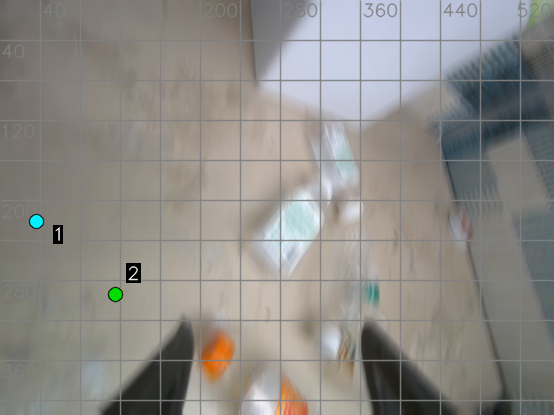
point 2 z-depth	21.6 centimeters
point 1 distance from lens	19.8 centimeters
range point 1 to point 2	8.7 centimeters
